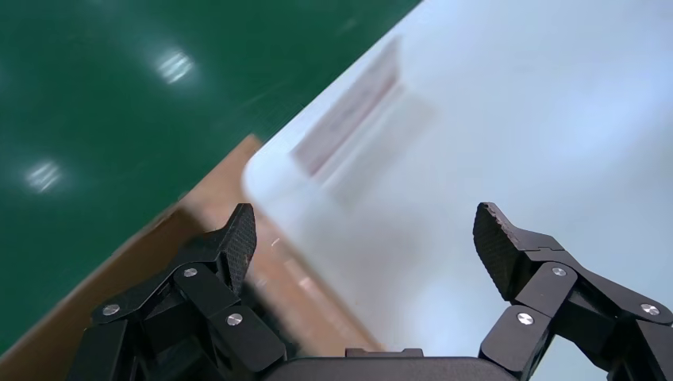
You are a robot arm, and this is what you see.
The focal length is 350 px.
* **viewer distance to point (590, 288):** 102 mm
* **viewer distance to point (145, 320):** 94 mm
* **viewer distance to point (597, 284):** 101 mm
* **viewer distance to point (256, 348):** 79 mm
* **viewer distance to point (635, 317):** 90 mm
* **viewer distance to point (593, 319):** 97 mm
